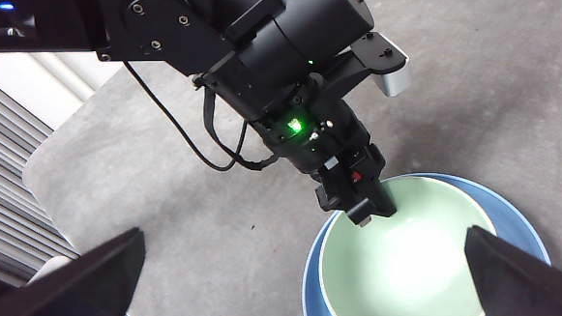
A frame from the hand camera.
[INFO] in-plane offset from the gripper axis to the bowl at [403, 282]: 8.4 cm to the right; 18.0 cm down
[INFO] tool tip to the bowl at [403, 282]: 28.0 cm
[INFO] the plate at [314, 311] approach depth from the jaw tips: 19.1 cm
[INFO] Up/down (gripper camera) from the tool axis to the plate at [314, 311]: down
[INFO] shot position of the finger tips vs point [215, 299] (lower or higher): higher
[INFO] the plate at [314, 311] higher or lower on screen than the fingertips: lower
